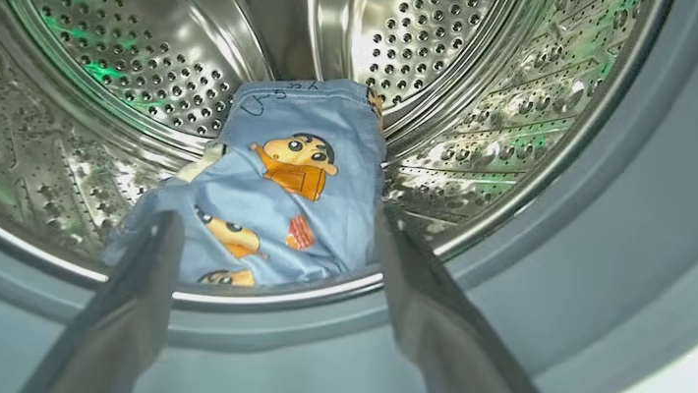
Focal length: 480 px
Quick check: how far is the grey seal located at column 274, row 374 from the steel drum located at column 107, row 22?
~35.8 cm
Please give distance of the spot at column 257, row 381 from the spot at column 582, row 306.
~10.9 cm
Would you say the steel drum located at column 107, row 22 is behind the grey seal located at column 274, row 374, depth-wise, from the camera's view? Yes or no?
Yes
